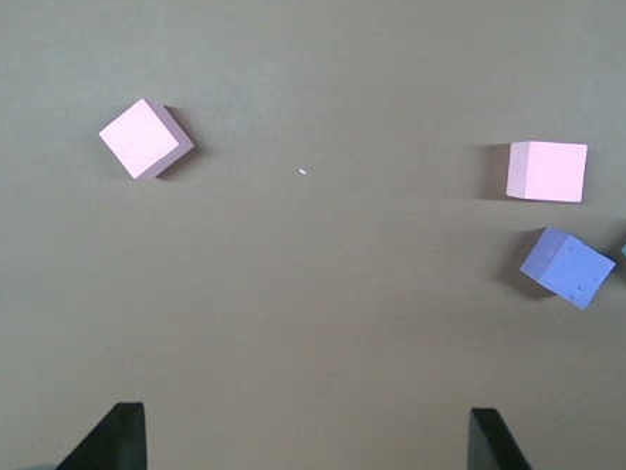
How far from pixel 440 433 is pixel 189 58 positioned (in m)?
0.531

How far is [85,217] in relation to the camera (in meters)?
0.654

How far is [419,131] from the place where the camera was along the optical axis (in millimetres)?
616

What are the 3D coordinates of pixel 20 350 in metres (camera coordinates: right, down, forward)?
(-0.353, 0.139, 0.682)

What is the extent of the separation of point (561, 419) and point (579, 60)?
1.390 feet

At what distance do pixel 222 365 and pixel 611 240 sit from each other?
482mm

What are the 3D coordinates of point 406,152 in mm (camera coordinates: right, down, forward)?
(107, -94, 620)

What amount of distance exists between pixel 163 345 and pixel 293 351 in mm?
155

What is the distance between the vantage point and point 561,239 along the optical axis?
0.568 m

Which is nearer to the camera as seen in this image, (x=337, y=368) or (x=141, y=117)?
(x=141, y=117)

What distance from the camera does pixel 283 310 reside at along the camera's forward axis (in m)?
0.655

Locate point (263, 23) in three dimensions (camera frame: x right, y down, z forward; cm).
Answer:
(-5.5, -23.5, 61.0)

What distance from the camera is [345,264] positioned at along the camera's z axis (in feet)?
2.108

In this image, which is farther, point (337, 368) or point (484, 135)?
point (337, 368)

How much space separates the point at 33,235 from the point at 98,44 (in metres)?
0.234

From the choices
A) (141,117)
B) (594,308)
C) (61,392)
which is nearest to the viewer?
(141,117)

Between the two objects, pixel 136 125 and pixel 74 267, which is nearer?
pixel 136 125

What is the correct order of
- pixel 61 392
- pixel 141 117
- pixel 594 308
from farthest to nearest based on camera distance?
pixel 61 392 > pixel 594 308 > pixel 141 117

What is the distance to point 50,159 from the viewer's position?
0.647 metres

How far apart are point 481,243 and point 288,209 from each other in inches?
8.94

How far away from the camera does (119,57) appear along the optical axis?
2.052ft

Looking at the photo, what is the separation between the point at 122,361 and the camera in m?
0.677

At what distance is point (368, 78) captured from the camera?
611mm
